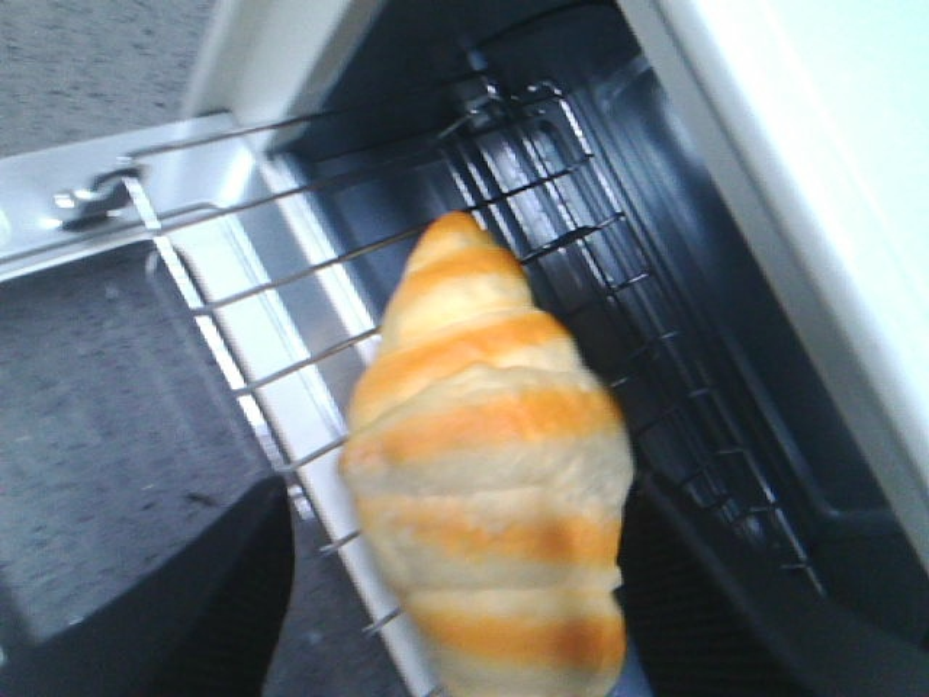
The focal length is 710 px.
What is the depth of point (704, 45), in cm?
11.1
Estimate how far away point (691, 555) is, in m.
0.087
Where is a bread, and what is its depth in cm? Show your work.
Location: (485, 465)
Edges: (343, 455), (629, 455)
Size in the image = 629 - 343 = 286 px
Actual size ≈ 7.1 cm
Depth = focal length * actual size / size in the image = 710 * 7.1 / 286 = 17.6 cm
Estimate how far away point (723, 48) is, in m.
0.110
